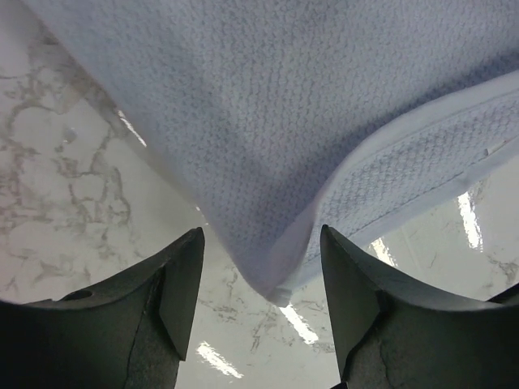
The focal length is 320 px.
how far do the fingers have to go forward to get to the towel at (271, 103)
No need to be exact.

0.05 metres.

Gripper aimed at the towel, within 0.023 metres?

No.

